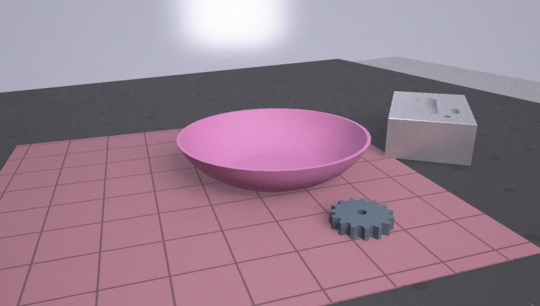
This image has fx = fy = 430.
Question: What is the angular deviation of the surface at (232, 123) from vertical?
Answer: 35 deg

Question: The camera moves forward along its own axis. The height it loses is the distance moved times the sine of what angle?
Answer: 21 deg

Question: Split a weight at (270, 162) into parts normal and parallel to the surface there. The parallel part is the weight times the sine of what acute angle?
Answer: 0 deg

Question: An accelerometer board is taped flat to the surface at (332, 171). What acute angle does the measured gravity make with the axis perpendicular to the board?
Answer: 58 deg

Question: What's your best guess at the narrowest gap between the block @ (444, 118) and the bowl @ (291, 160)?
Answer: 3.1 cm

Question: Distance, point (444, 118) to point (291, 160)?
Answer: 14.9 cm

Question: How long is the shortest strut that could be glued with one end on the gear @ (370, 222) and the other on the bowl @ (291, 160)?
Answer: 1.9 cm

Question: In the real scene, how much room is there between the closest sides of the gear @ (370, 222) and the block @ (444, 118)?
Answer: 11.3 cm

